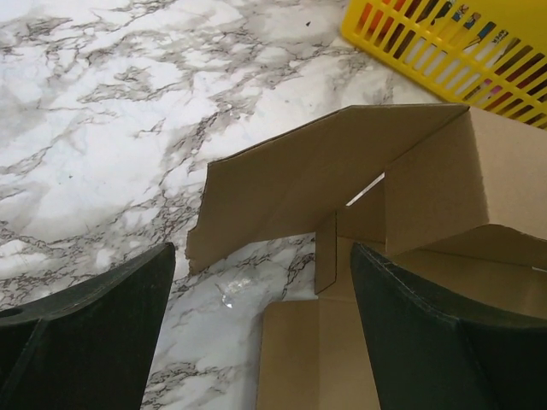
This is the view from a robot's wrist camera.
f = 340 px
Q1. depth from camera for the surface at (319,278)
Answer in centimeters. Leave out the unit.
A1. 28.4

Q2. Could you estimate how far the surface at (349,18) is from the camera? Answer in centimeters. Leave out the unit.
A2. 40.1

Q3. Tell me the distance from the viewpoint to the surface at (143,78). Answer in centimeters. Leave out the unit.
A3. 32.3

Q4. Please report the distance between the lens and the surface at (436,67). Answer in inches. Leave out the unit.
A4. 15.7

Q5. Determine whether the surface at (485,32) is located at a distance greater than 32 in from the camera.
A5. no

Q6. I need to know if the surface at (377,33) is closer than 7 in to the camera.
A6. no

